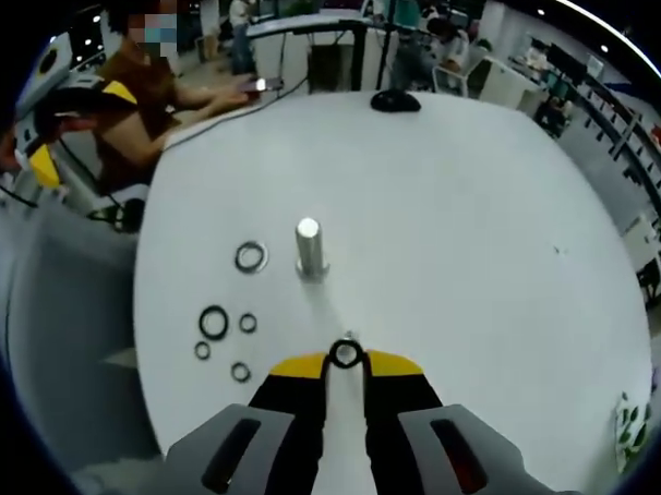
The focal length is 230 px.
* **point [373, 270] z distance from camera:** 22.1 cm
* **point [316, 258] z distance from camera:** 19.0 cm
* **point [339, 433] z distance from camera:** 14.6 cm
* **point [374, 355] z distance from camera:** 9.3 cm
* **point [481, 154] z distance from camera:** 34.1 cm
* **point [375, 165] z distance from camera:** 30.0 cm
